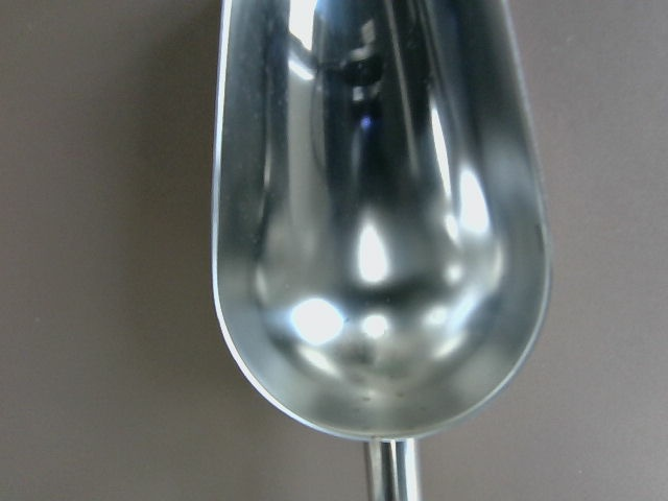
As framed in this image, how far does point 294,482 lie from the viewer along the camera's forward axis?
0.677 ft

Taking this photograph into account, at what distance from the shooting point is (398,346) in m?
0.131

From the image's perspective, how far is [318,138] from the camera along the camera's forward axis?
133 mm

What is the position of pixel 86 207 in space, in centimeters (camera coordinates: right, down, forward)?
(-8.4, -1.4, 16.3)

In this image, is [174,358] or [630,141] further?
[174,358]

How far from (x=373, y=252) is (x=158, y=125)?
0.262ft

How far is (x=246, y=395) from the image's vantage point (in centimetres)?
19.0

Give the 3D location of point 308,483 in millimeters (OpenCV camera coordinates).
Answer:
(-11, 100, 206)

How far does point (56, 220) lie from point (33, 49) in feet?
0.179

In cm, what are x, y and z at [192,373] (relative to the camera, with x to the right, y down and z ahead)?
(-5.5, 4.8, 18.6)

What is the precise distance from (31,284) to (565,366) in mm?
200

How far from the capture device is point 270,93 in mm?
132

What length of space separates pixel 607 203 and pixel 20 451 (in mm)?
248

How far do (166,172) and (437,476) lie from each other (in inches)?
6.41

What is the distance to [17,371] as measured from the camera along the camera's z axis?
187 mm

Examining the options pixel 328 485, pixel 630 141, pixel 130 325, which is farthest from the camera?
pixel 328 485

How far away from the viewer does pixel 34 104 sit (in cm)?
15.1

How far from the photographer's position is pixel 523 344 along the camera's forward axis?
0.449 feet

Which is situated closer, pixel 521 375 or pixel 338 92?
pixel 338 92

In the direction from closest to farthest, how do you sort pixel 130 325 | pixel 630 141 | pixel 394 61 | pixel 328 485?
pixel 394 61 < pixel 630 141 < pixel 130 325 < pixel 328 485

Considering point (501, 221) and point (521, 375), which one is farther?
point (521, 375)

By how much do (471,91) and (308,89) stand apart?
0.148 feet

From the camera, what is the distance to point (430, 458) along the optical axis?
201 millimetres
